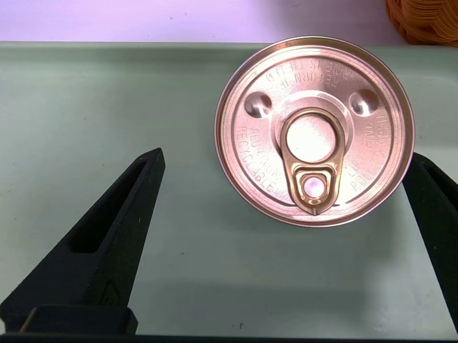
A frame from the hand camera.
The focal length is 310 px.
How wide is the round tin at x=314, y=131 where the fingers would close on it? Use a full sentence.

The estimated width of the round tin at x=314, y=131 is 0.068 m.

